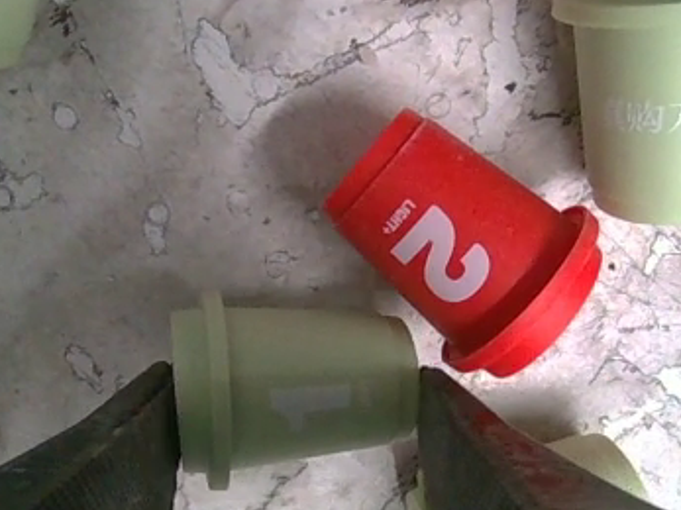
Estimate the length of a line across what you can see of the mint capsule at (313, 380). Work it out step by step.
Actual size ≈ 4.4 cm
Opposite edges: (174, 395), (418, 370)
Apparent size = sqrt((418 - 174)^2 + (395 - 370)^2) = 245 px
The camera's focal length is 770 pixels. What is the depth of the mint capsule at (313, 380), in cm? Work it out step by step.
Distance from the camera = focal length * actual size / apparent size = 770 * 4.4 / 245 = 13.8 cm
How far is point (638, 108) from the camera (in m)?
0.12
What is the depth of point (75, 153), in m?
0.15
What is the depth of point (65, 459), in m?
0.10
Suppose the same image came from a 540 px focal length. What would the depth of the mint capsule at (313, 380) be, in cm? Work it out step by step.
Distance from the camera = focal length * actual size / apparent size = 540 * 4.4 / 245 = 9.7 cm
